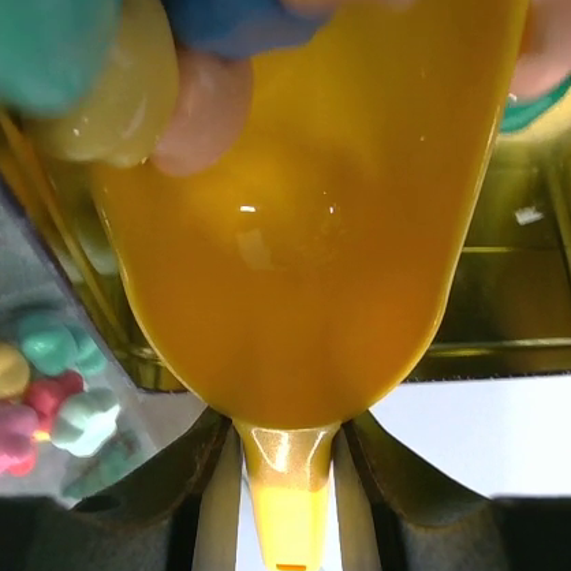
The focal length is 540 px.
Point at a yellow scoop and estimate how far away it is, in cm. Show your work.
Location: (287, 273)
Opposite edges: (93, 189), (447, 294)
Size in pixels = sqrt((447 - 93)^2 + (294 - 189)^2) = 369 px
Physical size: about 6.5 cm
Distance = focal length * physical size / size in pixels = 540 * 6.5 / 369 = 9.5 cm
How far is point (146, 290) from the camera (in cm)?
9.7
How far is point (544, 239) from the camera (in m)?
0.202
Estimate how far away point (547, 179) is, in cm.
20.5
